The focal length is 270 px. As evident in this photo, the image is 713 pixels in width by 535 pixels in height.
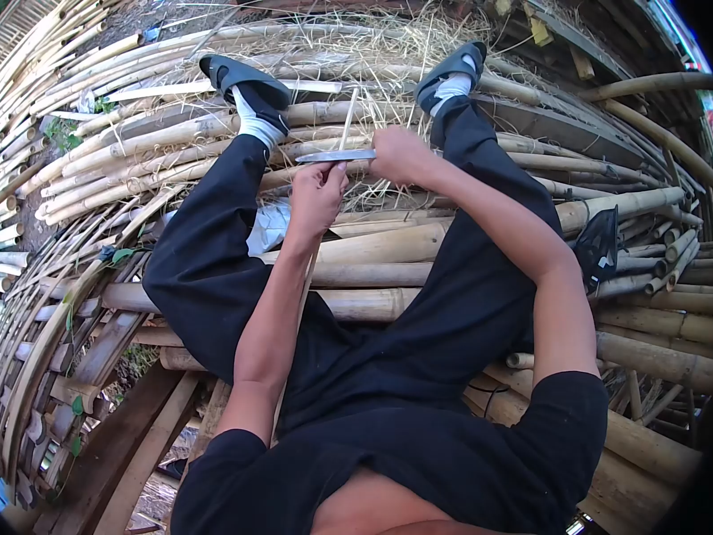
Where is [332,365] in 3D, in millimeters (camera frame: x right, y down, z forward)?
(-37, 159, 423)

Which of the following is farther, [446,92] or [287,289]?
[446,92]

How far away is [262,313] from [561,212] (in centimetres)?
67.5

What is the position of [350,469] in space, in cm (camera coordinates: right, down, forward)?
(-0.1, 17.0, 18.4)

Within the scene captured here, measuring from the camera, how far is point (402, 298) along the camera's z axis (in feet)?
1.540

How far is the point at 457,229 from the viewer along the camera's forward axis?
17.54 inches

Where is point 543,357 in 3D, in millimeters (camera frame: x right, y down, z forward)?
(195, 94, 224)

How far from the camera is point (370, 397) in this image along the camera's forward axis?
0.407 meters

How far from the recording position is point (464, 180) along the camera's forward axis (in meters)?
0.323

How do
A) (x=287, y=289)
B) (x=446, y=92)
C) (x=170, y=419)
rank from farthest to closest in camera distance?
(x=446, y=92) > (x=170, y=419) > (x=287, y=289)

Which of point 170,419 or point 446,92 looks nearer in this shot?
point 170,419

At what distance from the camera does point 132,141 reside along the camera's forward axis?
1.739ft

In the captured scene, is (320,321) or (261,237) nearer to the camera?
(320,321)

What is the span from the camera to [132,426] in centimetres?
38.3

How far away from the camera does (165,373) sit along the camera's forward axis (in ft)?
1.912

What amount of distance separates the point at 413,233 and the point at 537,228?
254 millimetres

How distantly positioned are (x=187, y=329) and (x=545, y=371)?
45.5 centimetres

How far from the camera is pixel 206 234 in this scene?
14.18 inches

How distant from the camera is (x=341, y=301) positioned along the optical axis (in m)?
0.451

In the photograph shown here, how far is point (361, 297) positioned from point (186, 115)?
71.5cm

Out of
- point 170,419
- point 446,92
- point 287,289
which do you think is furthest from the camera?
point 446,92

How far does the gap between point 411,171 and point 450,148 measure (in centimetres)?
17.9

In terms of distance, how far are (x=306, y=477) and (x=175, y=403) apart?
1.675ft
